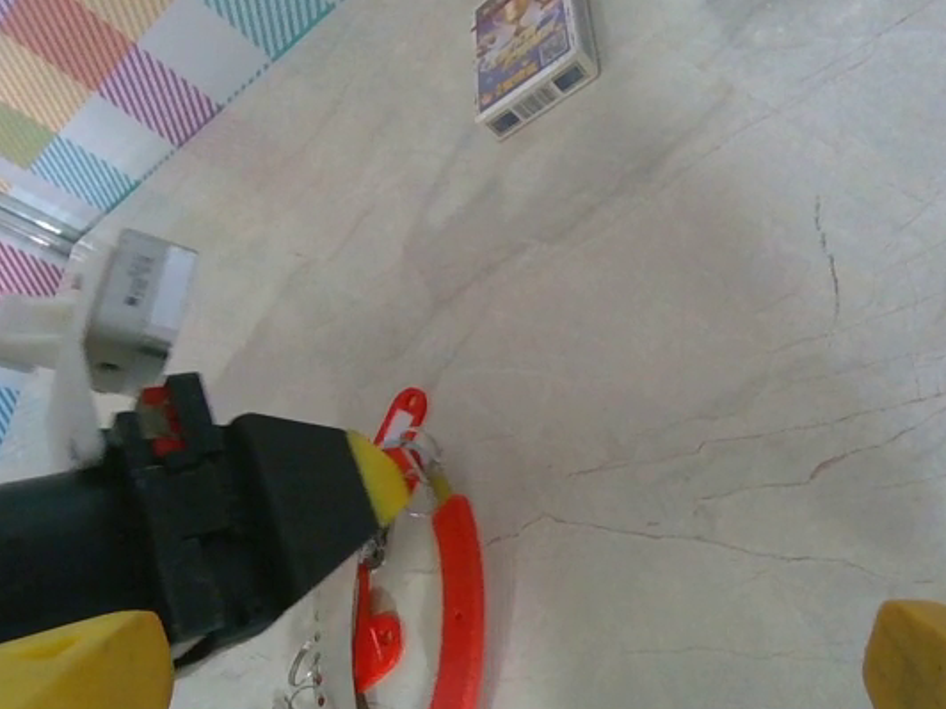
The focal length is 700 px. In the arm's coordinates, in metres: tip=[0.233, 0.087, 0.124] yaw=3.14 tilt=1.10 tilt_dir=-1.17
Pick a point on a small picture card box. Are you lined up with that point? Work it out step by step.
Small picture card box: at (537, 22)
Spot straight below the gripper: (801, 700)
Offset right in the image ~ -0.053 m
Offset up in the image ~ 0.294 m
Image right, in the arm's axes = (cos(yaw), sin(yaw)) = (cos(3.14), sin(3.14)) = (-1.000, 0.002)
Image up, in the arm's axes = (-sin(yaw), cos(yaw)) = (-0.002, -1.000)
Move = offset right * image right + offset up * image up = -0.053 * (-1.000, 0.002) + 0.294 * (-0.002, -1.000) = (0.052, -0.294) m
New position = tip + move = (0.233, 0.087) + (0.052, -0.294) = (0.285, -0.207) m
Distance to move = sqrt(0.052**2 + (-0.294)**2) = 0.299 m
Lined up (within 0.02 m)? 0.299 >= 0.02, so no
